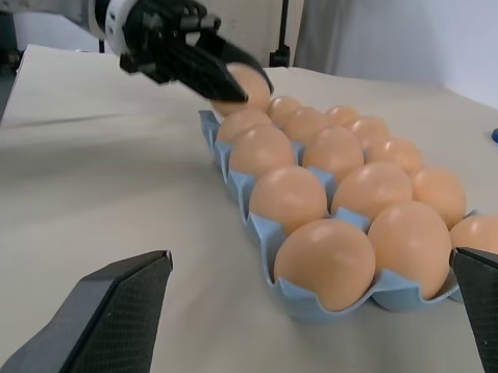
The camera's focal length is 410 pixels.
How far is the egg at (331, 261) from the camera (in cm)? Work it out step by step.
Actual size ~ 3.9 cm
Edges: (289, 238), (370, 284)
Apparent size = sqrt((370 - 289)**2 + (284 - 238)**2) = 93 px
Depth = focal length * actual size / apparent size = 410 * 3.9 / 93 = 17.2 cm
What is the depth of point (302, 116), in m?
0.29
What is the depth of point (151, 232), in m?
0.23
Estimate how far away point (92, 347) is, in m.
0.06
